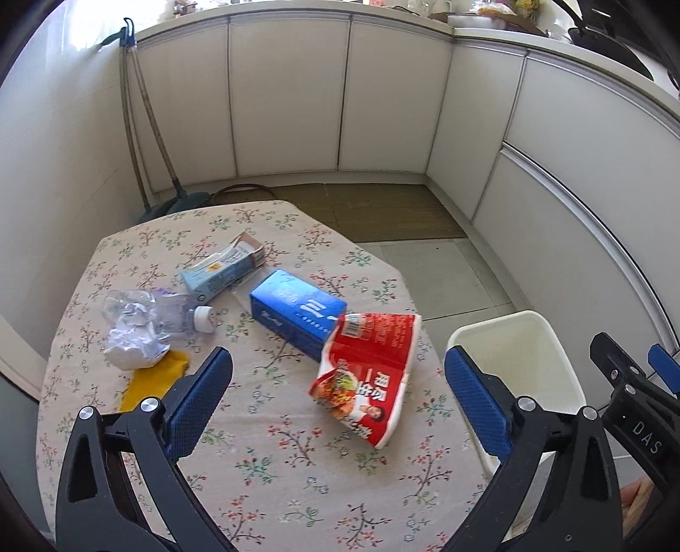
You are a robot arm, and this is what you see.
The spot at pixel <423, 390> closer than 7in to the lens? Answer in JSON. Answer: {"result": false}
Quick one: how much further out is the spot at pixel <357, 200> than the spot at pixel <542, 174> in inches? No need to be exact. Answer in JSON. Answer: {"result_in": 21}
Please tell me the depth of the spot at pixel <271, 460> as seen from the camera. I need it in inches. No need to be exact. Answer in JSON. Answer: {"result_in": 8}
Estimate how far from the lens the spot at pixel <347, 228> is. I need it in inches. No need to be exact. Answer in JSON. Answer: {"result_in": 35}
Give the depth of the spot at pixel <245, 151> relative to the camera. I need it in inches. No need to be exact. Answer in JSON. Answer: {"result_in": 34}
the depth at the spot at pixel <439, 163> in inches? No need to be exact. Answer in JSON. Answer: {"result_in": 37}
